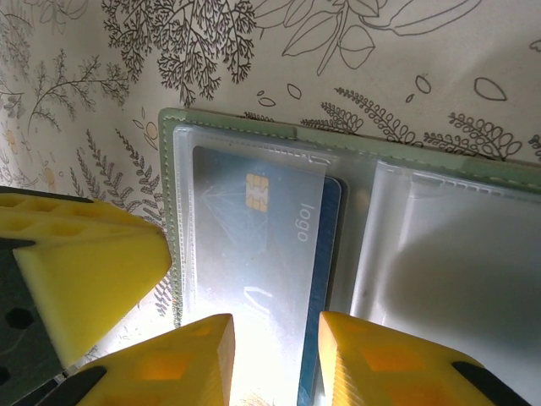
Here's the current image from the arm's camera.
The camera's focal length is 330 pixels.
(1) Is more or less of the card holder at (423, 251) found on the photo's left half than on its right half?
Solution: Less.
(2) Would the card holder at (423, 251) sit on the right once the photo is rotated through 180 degrees?
Solution: No.
